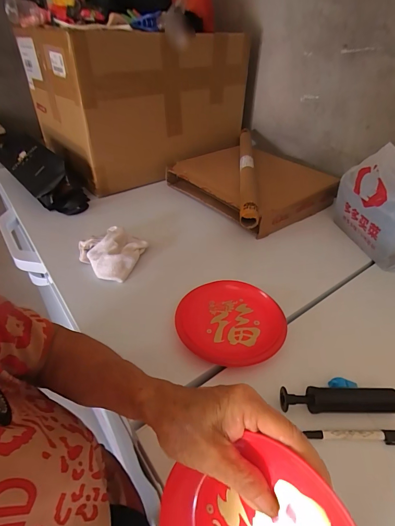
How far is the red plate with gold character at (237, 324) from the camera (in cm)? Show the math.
Edges: (174, 323), (287, 323)
Physical size ≈ 17.4 cm
Size in pixels = 287 - 174 = 113 px
Focal length ≈ 300 px
Distance = focal length · physical size / size in pixels = 300 · 17.4 / 113 = 46.2 cm
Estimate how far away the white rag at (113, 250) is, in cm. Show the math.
Edges: (80, 241), (130, 274)
Physical size ≈ 11.7 cm
Size in pixels = √((130 - 80)² + (274 - 241)²) = 60 px
Distance = focal length · physical size / size in pixels = 300 · 11.7 / 60 = 58.5 cm
